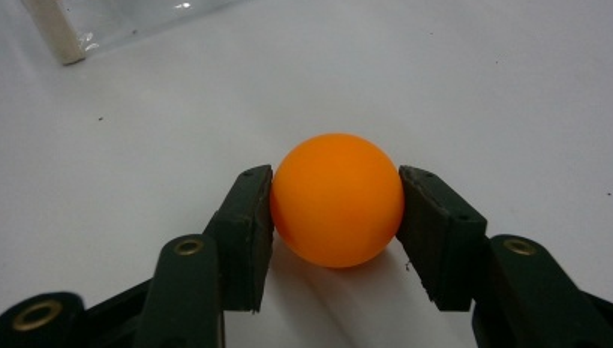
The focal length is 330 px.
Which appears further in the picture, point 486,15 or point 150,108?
point 486,15

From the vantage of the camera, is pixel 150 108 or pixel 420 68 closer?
pixel 150 108

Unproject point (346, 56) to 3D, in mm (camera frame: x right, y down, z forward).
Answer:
(20, -59, 163)

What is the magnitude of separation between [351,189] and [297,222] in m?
0.015

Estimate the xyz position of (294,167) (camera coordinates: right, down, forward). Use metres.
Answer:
(-0.003, -0.002, 0.079)

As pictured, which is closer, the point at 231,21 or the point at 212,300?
the point at 212,300

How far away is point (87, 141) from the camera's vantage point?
13.0 centimetres

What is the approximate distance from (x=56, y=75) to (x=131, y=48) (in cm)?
3.4

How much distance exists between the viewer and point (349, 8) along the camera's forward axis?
18.1 cm

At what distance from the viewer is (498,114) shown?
150 mm

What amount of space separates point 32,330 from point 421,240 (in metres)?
0.075

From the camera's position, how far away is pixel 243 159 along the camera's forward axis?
0.131 m

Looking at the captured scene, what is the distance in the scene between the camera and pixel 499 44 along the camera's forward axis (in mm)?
174

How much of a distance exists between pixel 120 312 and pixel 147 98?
0.106 metres

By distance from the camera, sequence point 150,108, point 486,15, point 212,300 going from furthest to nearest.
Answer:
1. point 486,15
2. point 150,108
3. point 212,300

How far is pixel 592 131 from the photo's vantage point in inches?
5.85

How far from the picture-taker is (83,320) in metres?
0.055

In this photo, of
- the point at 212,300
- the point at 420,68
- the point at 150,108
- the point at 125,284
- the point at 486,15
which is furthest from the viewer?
the point at 486,15

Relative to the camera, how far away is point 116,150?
129 mm

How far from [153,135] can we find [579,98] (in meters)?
0.200

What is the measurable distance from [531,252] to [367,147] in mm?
39

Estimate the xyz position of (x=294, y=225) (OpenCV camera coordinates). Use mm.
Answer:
(-3, 12, 76)

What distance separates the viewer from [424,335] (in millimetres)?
104
